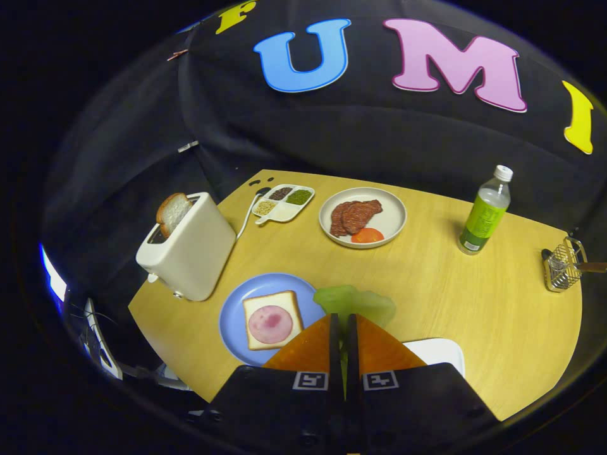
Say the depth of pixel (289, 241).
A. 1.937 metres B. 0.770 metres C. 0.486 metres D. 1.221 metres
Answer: C
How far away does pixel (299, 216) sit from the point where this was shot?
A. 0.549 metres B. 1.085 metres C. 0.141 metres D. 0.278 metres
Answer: A
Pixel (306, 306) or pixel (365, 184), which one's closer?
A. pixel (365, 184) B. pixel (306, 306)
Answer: B
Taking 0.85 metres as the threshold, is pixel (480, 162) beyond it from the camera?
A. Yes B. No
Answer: B
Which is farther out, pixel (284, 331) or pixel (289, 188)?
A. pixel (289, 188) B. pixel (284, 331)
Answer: A
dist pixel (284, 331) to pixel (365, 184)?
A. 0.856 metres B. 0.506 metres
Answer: B
